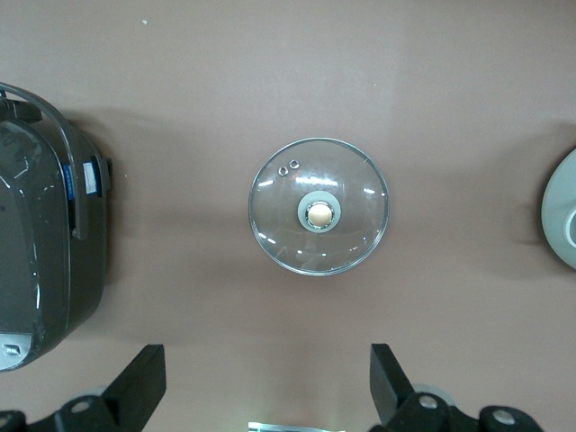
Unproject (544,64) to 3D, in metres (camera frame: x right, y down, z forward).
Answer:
(0.401, -0.245, 0.546)

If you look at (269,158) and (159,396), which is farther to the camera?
(269,158)

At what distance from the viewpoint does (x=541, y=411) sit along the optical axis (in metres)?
0.673

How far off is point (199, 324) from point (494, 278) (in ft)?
1.778

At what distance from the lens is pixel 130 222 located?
1.989 feet

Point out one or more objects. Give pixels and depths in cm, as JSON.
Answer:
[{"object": "lid", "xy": [278, 238], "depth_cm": 60.8}]

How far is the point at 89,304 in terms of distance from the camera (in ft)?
1.780

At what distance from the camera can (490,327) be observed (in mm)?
639

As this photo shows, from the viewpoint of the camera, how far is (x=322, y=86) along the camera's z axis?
0.557 meters

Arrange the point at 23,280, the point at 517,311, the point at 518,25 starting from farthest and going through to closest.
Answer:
the point at 517,311
the point at 518,25
the point at 23,280

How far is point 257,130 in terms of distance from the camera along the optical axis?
22.53 inches

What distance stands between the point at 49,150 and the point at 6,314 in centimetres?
21.4

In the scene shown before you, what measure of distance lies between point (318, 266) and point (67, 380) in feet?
1.760

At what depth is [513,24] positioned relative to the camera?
53.4 centimetres

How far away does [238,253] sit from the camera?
61.6 centimetres

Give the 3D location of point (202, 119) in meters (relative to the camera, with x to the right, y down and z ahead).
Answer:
(-0.145, -0.165, 0.569)

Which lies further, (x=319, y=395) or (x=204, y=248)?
(x=319, y=395)

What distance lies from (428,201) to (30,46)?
0.693 meters
